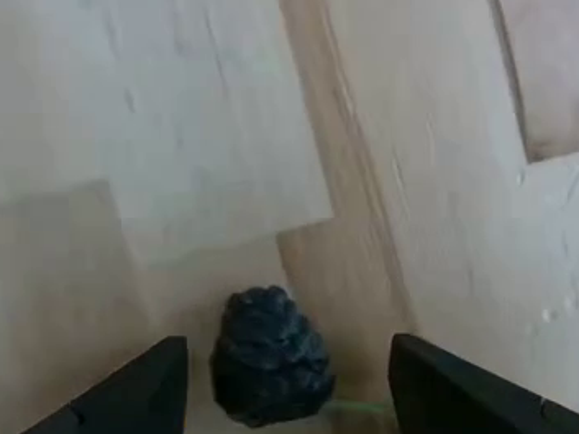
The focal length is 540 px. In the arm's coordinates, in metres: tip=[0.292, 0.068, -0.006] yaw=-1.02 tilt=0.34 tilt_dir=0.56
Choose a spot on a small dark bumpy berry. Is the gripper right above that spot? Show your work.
Small dark bumpy berry: at (273, 359)
Where the gripper would land: (300, 365)
Gap right in the image ≈ -0.006 m
Gap up in the image ≈ 0.002 m
Image right, in the arm's axes = (cos(yaw), sin(yaw)) = (cos(-1.02), sin(-1.02)) = (0.523, -0.852)
Image up, in the arm's axes = (-sin(yaw), cos(yaw)) = (0.852, 0.523)
Move = gap right × image right + gap up × image up = -0.006 × (0.523, -0.852) + 0.002 × (0.852, 0.523) = (-0.001, 0.006) m
Target = tip + move = (0.292, 0.068) + (-0.001, 0.006) = (0.291, 0.074) m
Distance to move = √((-0.001)² + 0.006²) = 0.006 m
Lined up (within 0.02 m)? 0.006 < 0.02, so yes
